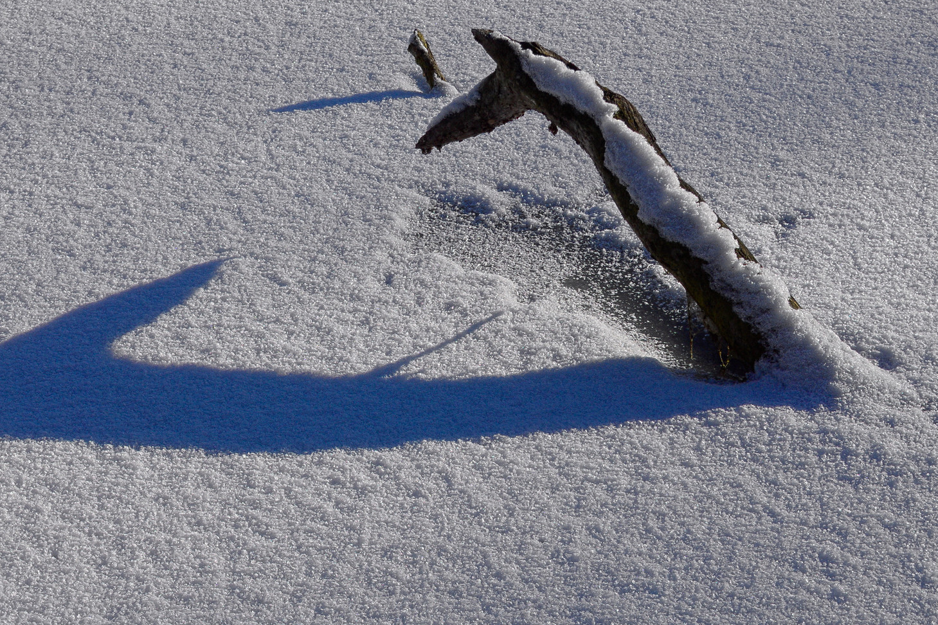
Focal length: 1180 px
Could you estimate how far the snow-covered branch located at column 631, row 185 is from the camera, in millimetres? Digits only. 939
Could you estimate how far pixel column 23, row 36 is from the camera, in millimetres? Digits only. 1405
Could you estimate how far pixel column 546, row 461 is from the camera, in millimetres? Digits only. 858
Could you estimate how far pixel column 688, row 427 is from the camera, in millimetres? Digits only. 872
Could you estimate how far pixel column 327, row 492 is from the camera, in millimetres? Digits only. 847
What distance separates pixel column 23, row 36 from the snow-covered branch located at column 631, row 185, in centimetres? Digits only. 80.1
